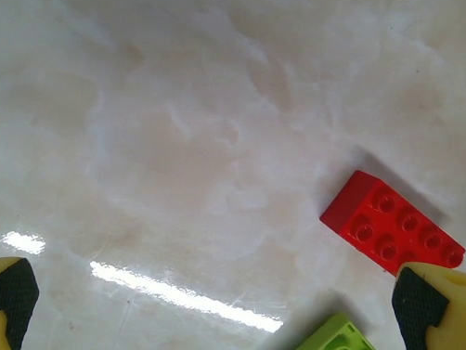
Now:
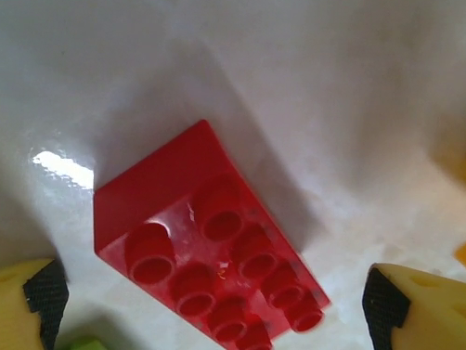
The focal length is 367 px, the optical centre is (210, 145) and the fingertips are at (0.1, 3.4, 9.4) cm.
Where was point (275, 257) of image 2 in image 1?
[416, 216]
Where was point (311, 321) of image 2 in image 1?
[456, 258]
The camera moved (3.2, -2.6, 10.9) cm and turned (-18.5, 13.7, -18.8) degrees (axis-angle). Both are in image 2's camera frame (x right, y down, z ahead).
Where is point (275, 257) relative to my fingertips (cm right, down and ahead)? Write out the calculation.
In image 1: (416, 216)
Lens distortion: small
Corrected for the turn = (416, 216) rotated by (18.5, -13.7, 18.8) degrees = (298, 139)
Disparity in y = 139 - 257 = -118 px
Pixels from centre = 139 - 145 = -6 px
Depth = (focal length * move down - pixels from centre * move ahead) / disparity = (367 * (-2.6) - (-6) * 10.9) / (-118) = (-954.2 - (-65.4)) / (-118) = -888.8 / (-118) = 7.5 cm
Right of the camera = (x - centre x) * depth / focal length = (275 - 210) * 7.5 / 367 = 1.3 cm
Down from the camera = (y - centre y) * depth / focal length = (257 - 145) * 7.5 / 367 = 2.3 cm
Offset = (right, down, depth) - fingertips = (1.3, 2.3, 7.5) - (0.1, 3.4, 9.4) = (1.2, -1.1, -1.9) cm
Between the fingers? no
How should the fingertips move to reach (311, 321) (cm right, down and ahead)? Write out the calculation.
In image 1: (456, 258)
Lens distortion: small
Corrected for the turn = (456, 258) rotated by (18.5, -13.7, 18.8) degrees = (312, 180)
Disparity in y = 180 - 321 = -141 px
Pixels from centre = 180 - 145 = 35 px
Depth = (focal length * move down - pixels from centre * move ahead) / disparity = (367 * (-2.6) - 35 * 10.9) / (-141) = (-954.2 - 381.5) / (-141) = -1335.7 / (-141) = 9.5 cm
Right of the camera = (x - centre x) * depth / focal length = (311 - 210) * 9.5 / 367 = 2.6 cm
Down from the camera = (y - centre y) * depth / focal length = (321 - 145) * 9.5 / 367 = 4.6 cm
Offset = (right, down, depth) - fingertips = (2.6, 4.6, 9.5) - (0.1, 3.4, 9.4) = (2.5, 1.2, 0.1) cm
Between the fingers? maybe
